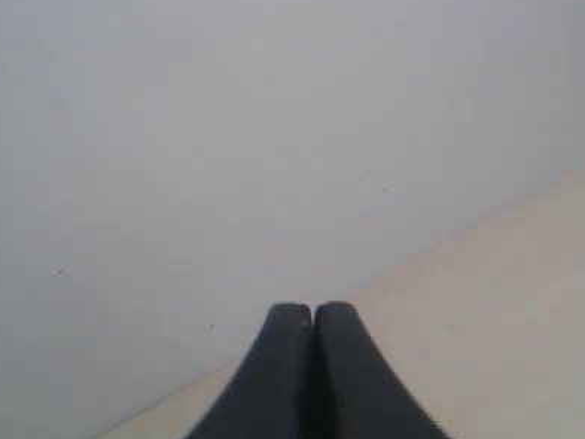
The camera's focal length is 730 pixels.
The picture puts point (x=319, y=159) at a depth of 61.4 centimetres.
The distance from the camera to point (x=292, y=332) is 10.5 centimetres.
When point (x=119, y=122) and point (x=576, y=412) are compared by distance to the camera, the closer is point (x=576, y=412).
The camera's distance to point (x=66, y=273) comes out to 61.7 centimetres.
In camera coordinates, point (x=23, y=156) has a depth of 56.1 centimetres.
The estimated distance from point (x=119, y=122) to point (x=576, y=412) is 37.3 centimetres.
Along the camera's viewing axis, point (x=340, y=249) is 66.3 centimetres out.
